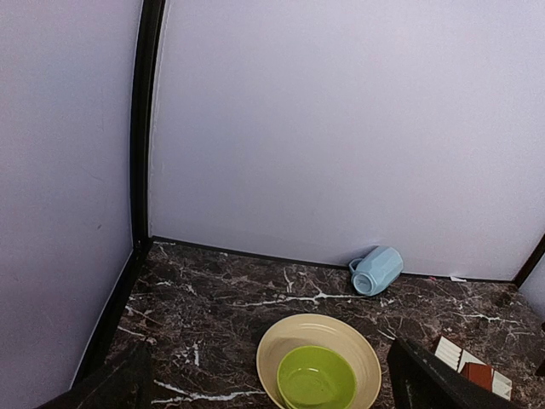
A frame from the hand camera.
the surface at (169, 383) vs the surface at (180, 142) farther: The surface at (180, 142)
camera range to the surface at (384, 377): 40.4cm
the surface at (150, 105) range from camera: 47.2cm
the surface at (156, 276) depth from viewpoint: 50.3cm
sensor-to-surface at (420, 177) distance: 55.7cm
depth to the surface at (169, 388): 33.0cm
